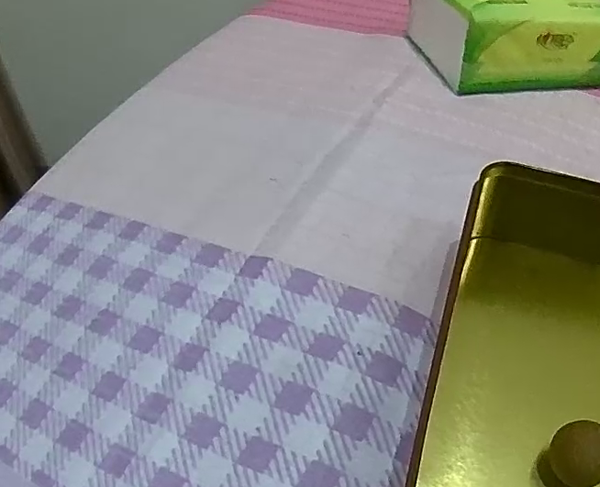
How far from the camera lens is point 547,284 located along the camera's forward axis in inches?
9.36

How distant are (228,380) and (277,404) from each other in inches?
0.93

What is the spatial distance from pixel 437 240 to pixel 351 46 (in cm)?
21.4

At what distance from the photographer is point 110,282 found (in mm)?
265

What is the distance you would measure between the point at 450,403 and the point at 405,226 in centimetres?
9.7

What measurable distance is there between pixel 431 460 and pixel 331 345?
63 millimetres

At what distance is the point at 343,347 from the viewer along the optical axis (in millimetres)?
225

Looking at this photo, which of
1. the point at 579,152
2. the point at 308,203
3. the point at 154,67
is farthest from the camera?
the point at 154,67

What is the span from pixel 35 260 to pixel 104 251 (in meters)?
0.043

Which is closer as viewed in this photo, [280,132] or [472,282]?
[472,282]

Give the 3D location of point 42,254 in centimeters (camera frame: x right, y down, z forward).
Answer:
(-14.0, -0.2, 28.7)

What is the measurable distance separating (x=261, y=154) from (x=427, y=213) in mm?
102

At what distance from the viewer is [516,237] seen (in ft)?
0.823

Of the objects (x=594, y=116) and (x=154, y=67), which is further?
(x=154, y=67)

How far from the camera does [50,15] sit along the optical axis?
78.9 centimetres

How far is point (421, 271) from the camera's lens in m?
0.249

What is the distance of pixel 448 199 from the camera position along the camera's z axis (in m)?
0.283

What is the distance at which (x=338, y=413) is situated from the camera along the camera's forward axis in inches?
8.05

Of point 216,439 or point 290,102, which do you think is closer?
point 216,439

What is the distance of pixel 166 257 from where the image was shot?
27.2 cm

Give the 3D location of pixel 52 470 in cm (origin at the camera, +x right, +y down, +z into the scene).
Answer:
(-10.3, 8.4, 20.0)

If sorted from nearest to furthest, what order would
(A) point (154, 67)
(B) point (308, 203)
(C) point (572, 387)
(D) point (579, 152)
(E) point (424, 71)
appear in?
(C) point (572, 387), (B) point (308, 203), (D) point (579, 152), (E) point (424, 71), (A) point (154, 67)

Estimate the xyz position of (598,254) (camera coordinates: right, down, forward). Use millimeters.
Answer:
(138, -1, 240)
